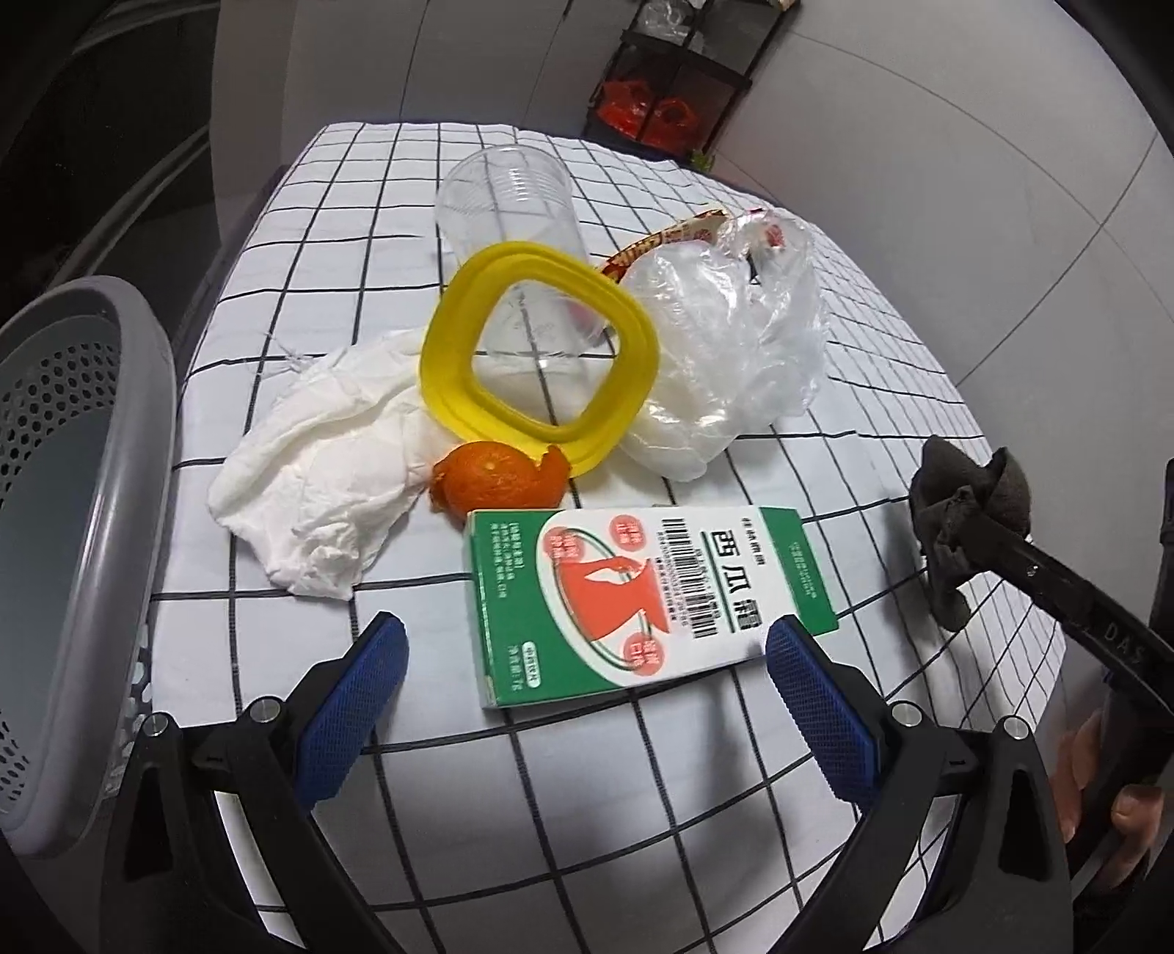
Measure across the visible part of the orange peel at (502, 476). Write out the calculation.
Physical size ~ 4.5 cm
Opposite edges: (429, 492), (569, 463)
Size in the image = sqrt((569 - 429)**2 + (492 - 463)**2) = 143 px
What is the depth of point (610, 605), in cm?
11.2
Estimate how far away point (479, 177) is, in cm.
16.0
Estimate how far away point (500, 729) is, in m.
0.110
